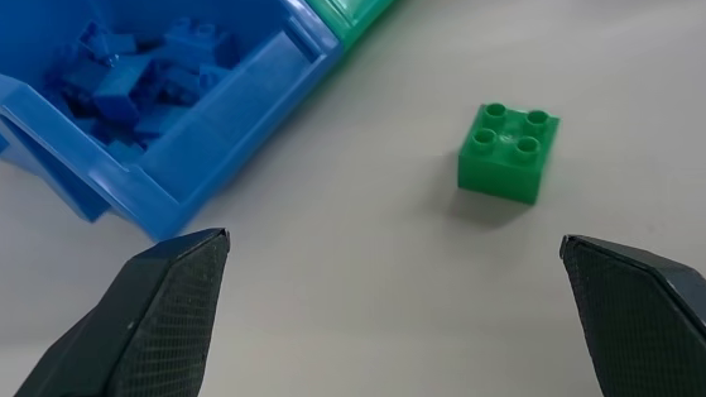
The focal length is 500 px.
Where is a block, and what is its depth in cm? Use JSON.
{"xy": [508, 143], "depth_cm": 19.3}
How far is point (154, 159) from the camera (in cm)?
17.5
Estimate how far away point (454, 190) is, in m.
0.199
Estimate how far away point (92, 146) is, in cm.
16.5
